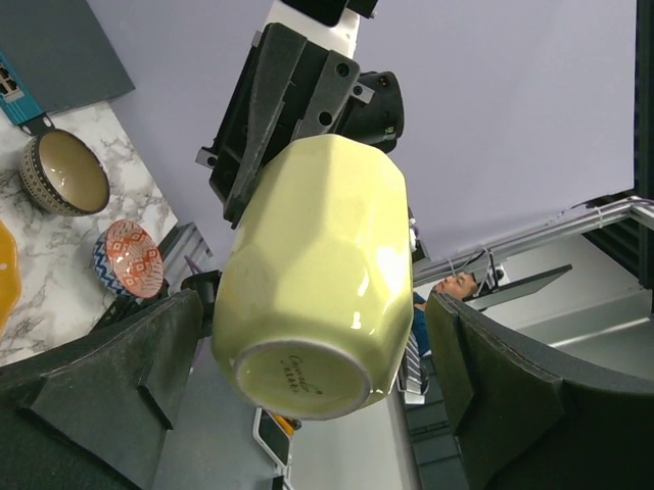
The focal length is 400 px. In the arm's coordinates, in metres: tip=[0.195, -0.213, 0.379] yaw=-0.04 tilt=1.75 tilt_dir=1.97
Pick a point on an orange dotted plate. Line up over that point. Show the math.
Orange dotted plate: at (10, 278)
Going straight down, the gripper lands at: (312, 300)
Gap right in the image ≈ -0.026 m
Gap up in the image ≈ 0.197 m
Image right, in the arm's axes = (cos(yaw), sin(yaw)) = (cos(-0.04), sin(-0.04)) = (0.999, -0.040)
Image up, in the arm's axes = (-sin(yaw), cos(yaw)) = (0.040, 0.999)
Move = gap right * image right + gap up * image up = -0.026 * (0.999, -0.040) + 0.197 * (0.040, 0.999) = (-0.018, 0.198) m
Goal = tip + move = (0.195, -0.213) + (-0.018, 0.198) = (0.177, -0.015) m
Distance to move = sqrt((-0.018)^2 + 0.198^2) = 0.199 m
Already lined up (within 0.02 m)? 0.199 >= 0.02, so no
